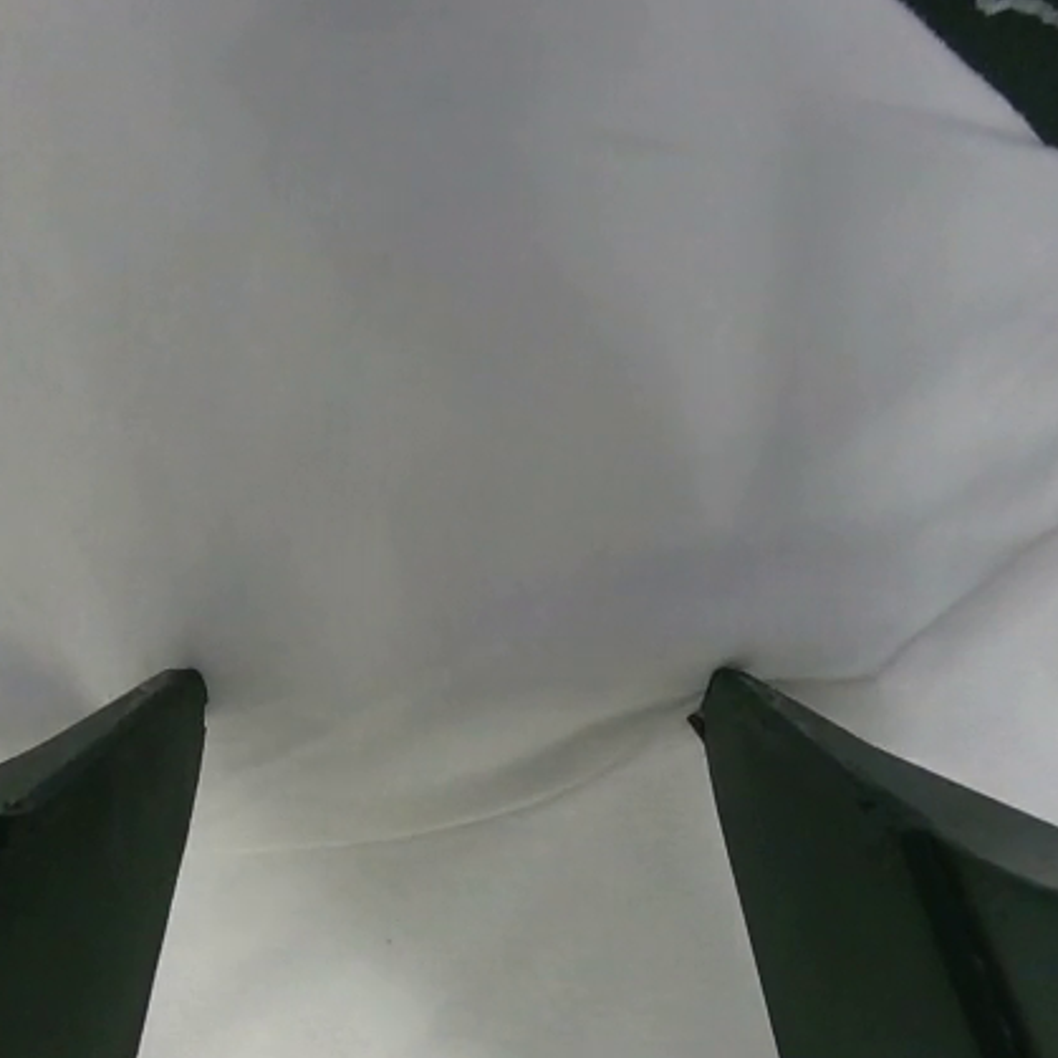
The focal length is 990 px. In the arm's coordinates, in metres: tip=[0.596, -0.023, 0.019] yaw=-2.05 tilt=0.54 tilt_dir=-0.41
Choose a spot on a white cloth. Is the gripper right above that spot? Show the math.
White cloth: pixel (453, 329)
Where the gripper would land: (452, 678)
Offset right in the picture ~ 0.001 m
Offset up in the picture ~ 0.053 m
Picture right, in the arm's axes = (cos(yaw), sin(yaw)) = (cos(-2.05), sin(-2.05)) = (-0.461, -0.887)
Picture up, in the arm's axes = (-sin(yaw), cos(yaw)) = (0.887, -0.461)
Move = offset right * picture right + offset up * picture up = 0.001 * (-0.461, -0.887) + 0.053 * (0.887, -0.461) = (0.047, -0.025) m
New position = tip + move = (0.596, -0.023) + (0.047, -0.025) = (0.643, -0.048) m
Distance to move = sqrt(0.047**2 + (-0.025)**2) = 0.053 m
Lined up (within 0.02 m)? 0.053 >= 0.02, so no
